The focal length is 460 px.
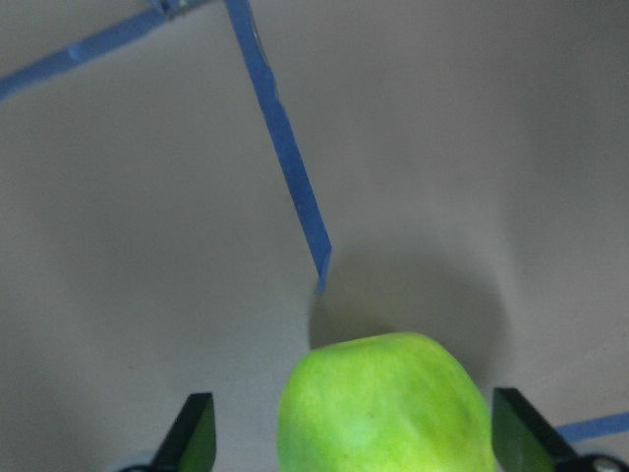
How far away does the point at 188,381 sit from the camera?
0.23 metres

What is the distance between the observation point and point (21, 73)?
0.21m

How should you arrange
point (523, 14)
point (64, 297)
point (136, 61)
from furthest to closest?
1. point (64, 297)
2. point (136, 61)
3. point (523, 14)

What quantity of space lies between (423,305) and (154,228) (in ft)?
0.42

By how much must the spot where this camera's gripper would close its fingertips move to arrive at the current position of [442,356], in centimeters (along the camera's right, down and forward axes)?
(4.0, -0.9, 2.6)

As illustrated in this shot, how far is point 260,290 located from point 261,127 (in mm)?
75

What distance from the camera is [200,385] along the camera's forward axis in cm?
23.2

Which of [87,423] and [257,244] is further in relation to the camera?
[87,423]

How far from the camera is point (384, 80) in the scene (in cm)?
18.7

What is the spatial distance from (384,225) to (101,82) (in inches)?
5.58

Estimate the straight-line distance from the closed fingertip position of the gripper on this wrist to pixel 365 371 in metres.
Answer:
0.01

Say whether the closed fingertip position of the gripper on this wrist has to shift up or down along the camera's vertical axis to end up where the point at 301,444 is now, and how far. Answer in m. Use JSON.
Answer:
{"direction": "down", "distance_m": 0.020}

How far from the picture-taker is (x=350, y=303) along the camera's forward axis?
21.0 cm

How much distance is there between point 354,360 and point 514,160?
0.10m

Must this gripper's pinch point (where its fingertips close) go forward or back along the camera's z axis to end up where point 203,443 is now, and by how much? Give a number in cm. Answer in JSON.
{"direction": "back", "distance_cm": 2.8}

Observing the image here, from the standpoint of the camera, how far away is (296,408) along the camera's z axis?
17.7cm

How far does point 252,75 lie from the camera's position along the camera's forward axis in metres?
0.20

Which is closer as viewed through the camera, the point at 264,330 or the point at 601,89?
the point at 601,89

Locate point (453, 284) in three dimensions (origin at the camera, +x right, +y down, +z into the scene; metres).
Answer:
(0.060, 0.021, 0.202)

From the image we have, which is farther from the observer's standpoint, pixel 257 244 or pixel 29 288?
pixel 29 288

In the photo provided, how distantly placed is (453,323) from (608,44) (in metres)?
0.13

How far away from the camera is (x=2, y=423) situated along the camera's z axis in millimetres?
257

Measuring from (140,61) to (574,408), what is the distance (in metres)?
0.25

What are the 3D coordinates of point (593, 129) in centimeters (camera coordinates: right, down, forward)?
(10.9, -4.2, 18.0)

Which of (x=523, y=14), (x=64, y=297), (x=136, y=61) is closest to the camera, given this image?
(x=523, y=14)

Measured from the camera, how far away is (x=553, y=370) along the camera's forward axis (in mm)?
204

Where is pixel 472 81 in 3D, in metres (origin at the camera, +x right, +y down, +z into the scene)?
(0.062, -0.062, 0.183)
